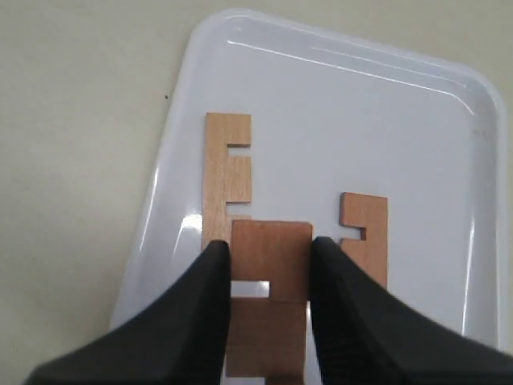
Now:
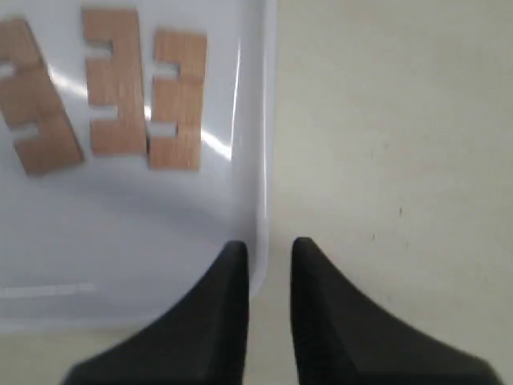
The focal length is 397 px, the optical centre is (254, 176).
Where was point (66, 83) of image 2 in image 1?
hidden
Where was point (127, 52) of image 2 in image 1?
[372, 243]
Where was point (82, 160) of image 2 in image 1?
hidden
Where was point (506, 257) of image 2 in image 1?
out of view
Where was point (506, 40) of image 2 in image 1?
out of view
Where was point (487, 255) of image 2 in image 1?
out of view
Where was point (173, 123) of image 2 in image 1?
hidden
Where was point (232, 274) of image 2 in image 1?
on the gripper
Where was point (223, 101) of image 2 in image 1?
[450, 297]
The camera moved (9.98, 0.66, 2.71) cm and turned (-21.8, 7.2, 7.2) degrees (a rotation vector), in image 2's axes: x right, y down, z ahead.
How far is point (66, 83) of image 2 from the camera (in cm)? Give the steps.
In image 1: hidden, so can't triangulate
Estimated depth ≈ 19.8 cm
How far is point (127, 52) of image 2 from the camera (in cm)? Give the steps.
In image 1: (372, 243)
Lens distortion: small
Corrected for the turn = (372, 243) rotated by (21.8, -7.2, -7.2) degrees = (318, 78)
Disparity in x = 318 - 127 = 191 px
Pixels from centre = 318 - 254 = 64 px
Depth = (focal length * move right - pixels from centre * move ahead) / disparity = (397 * 9.98 - 64 * 2.71) / 191 = (3962.06 - 173.44) / 191 = 3788.62 / 191 = 19.8 cm
